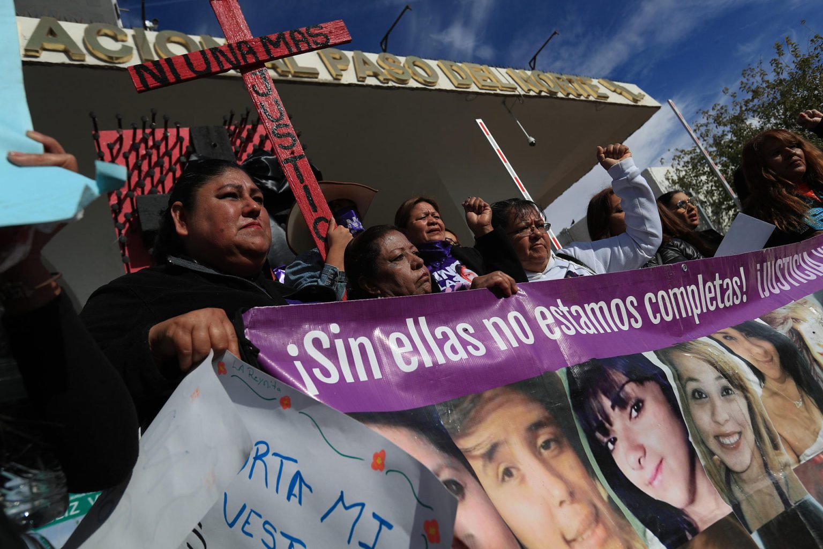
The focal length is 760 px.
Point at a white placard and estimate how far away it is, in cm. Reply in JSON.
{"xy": [745, 235], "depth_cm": 268.1}
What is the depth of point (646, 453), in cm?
168.8
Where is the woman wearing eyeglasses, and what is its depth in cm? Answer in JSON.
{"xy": [586, 253], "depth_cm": 283.0}
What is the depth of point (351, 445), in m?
1.304
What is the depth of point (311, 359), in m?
1.631
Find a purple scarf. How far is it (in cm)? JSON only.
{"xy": [445, 266], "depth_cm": 262.7}
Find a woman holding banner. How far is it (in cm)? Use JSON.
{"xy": [188, 284], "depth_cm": 177.6}
